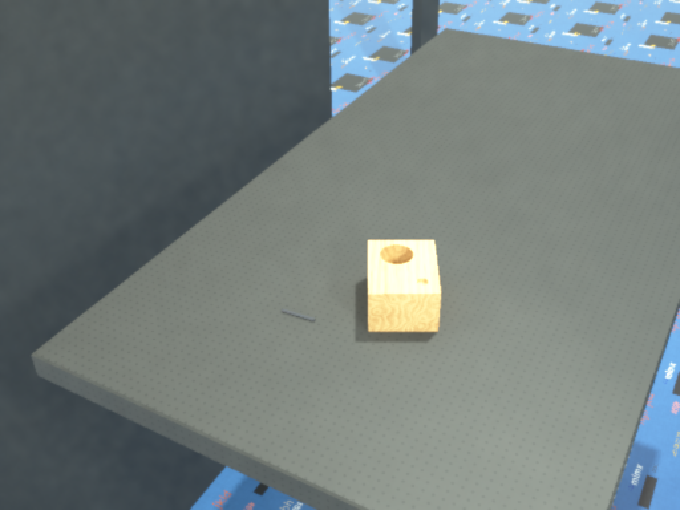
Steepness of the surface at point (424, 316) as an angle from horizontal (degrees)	90
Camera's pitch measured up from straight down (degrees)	54
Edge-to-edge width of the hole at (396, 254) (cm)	3.3
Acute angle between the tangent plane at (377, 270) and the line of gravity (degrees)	90
